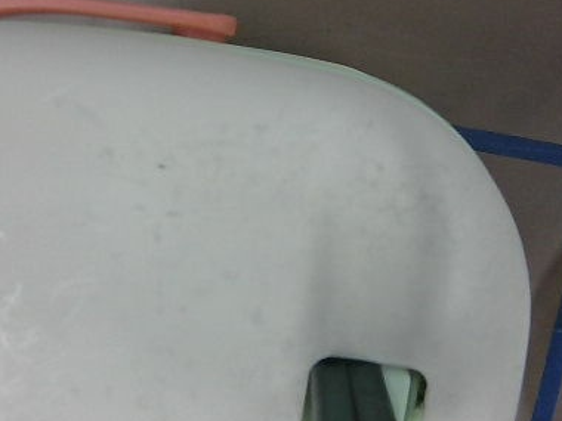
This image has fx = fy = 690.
Q: I'm checking: pixel 73,361 further than 80 mm from the camera? Yes or no?
A: yes
Q: At what distance from the camera does pixel 188,145 appear in millimeters? Answer in a sentence.
A: Pixel 188,145 has a depth from the camera of 145 mm.
Q: is the camera less than 300 mm away from pixel 324,405
Yes or no?
A: yes
Q: What's the additional depth of pixel 169,6 compared with pixel 161,328 in millimeters? Answer in a sentence.
A: Relative to pixel 161,328, pixel 169,6 is further back by 169 mm.
Q: What is the Euclidean distance between pixel 324,405 and pixel 73,361 in millimeters? Answer in a sentence.
A: A straight line from pixel 324,405 to pixel 73,361 would be 56 mm long.
Q: Quick check: how far is pixel 169,6 from pixel 422,223 in millimeters? Answer in a sentence.
A: A string stretched from pixel 169,6 to pixel 422,223 would measure 218 mm.
Q: Need depth of pixel 95,336 from the camera. In millimeters, please. Answer in a sentence.
A: Seen from the camera, pixel 95,336 lies at a depth of 153 mm.
Q: what is distance of pixel 422,223 to the camera
In millimeters, please. Answer in a sentence.
A: The depth of pixel 422,223 is 146 mm.
